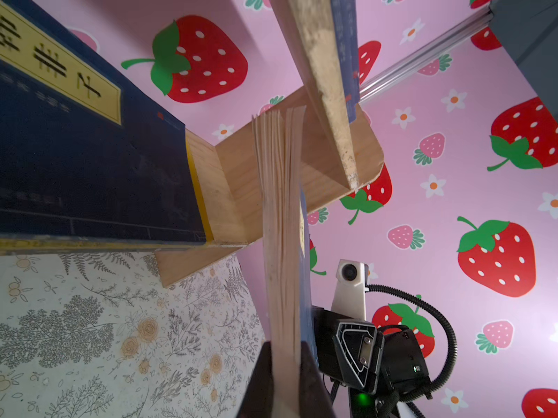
Prompt: I need to know: is point [404, 316] over 30 cm from the camera? Reply YES or NO.
Response: YES

Prompt: I need to know: is point [140, 384] over 20 cm from the camera? Reply YES or NO.
Response: YES

Prompt: I need to know: is point [90, 378] over 20 cm from the camera? Reply YES or NO.
Response: YES

Prompt: I need to know: is point [553, 299] over 20 cm from the camera? Reply YES or NO.
Response: YES

